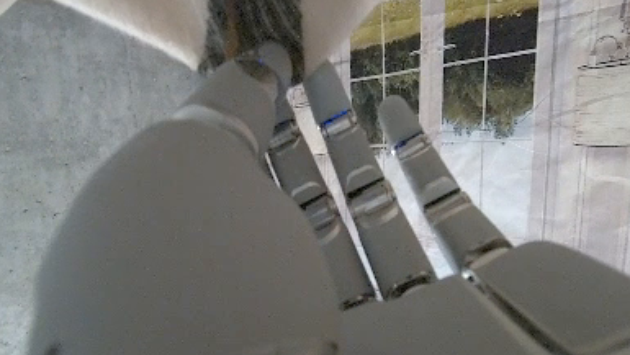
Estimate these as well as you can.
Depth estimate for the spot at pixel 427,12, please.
0.710 meters.

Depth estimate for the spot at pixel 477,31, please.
0.664 meters.

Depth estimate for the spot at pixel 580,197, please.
0.584 meters.

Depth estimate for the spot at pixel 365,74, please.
0.791 meters.

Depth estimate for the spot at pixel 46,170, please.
0.794 meters.

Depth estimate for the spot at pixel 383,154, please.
0.778 meters.

